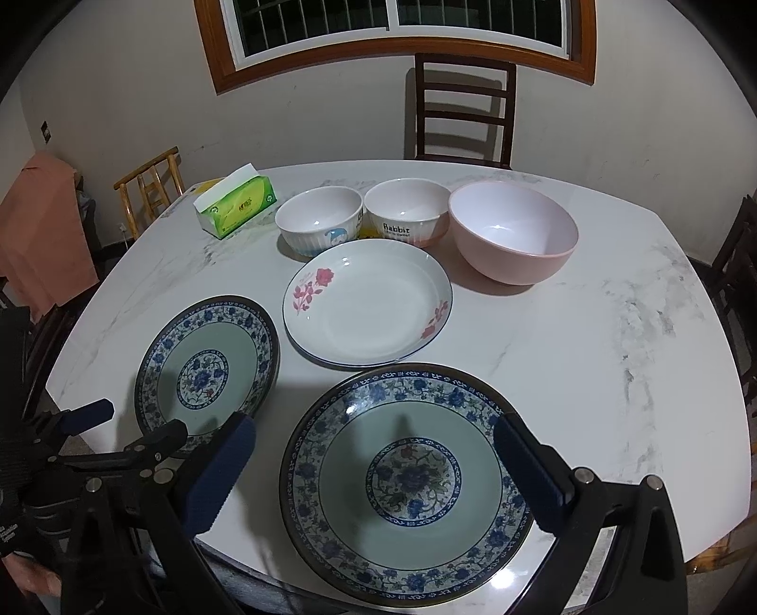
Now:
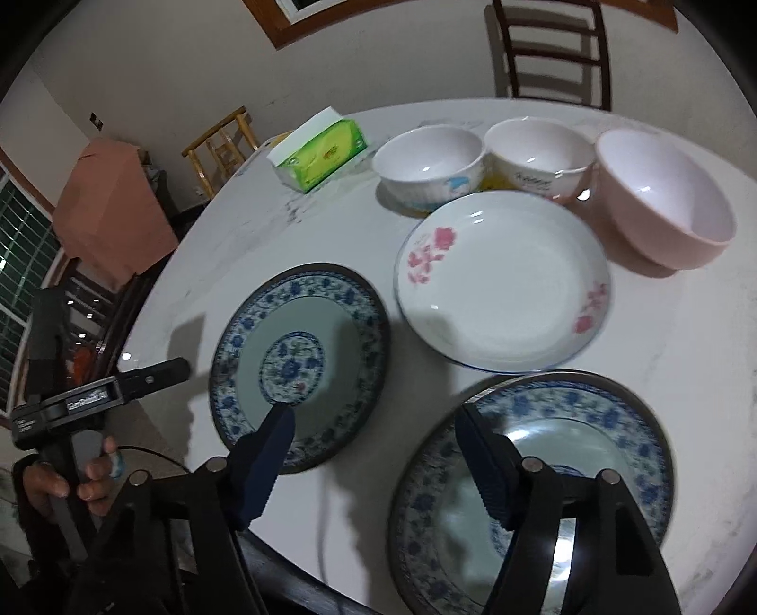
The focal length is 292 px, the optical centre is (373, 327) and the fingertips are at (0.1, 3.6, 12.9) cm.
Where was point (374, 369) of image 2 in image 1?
[265, 373]
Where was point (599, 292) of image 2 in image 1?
[442, 308]
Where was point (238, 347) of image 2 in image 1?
[160, 362]
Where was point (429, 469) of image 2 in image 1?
[308, 443]
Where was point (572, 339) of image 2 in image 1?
[418, 343]
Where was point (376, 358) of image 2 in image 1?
[267, 365]
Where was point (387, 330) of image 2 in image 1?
[276, 344]
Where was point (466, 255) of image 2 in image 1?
[340, 288]
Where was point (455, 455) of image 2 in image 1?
[329, 432]
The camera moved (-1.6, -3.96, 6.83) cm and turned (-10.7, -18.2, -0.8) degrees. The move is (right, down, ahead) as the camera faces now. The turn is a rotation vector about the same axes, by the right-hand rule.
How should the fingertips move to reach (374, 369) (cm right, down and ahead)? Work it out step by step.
In image 1: (265, 373)
Lens distortion: small
With the camera's turn undone = (265, 373) rotated by (10.7, 18.2, 0.8) degrees = (363, 316)
Shift in y = 316 - 369 = -53 px
Pixels from centre = 316 - 327 = -11 px
Depth = (focal length × move down - pixels from centre × move ahead) / shift = (292 × (-3.96) - (-11) × 6.83) / (-53) = (-1156.32 - (-75.13)) / (-53) = -1081.19 / (-53) = 20.4 cm
Right of the camera = (x - centre x) × depth / focal length = (374 - 373) × 20.4 / 292 = 0.1 cm
Down from the camera = (y - centre y) × depth / focal length = (369 - 327) × 20.4 / 292 = 2.9 cm
Offset = (right, down, depth) - fingertips = (0.1, 2.9, 20.4) - (0.1, 3.6, 12.9) = (0.0, -0.7, 7.5) cm
If I closed now, would that point be between the fingertips? no
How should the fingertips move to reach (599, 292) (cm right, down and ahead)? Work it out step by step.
In image 1: (442, 308)
Lens distortion: too large to triangulate
Estimated depth ≈ 16.4 cm
Right of the camera ≈ 16.4 cm
Down from the camera ≈ -2.6 cm
Offset = (right, down, depth) - fingertips = (16.4, -2.6, 16.4) - (0.1, 3.6, 12.9) = (16.3, -6.2, 3.5) cm
If I closed now, would that point be between the fingertips? no
